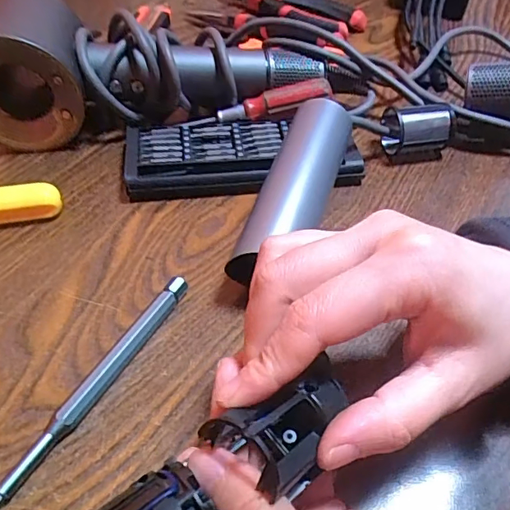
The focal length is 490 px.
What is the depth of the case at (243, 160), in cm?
33.8
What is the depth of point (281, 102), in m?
0.35
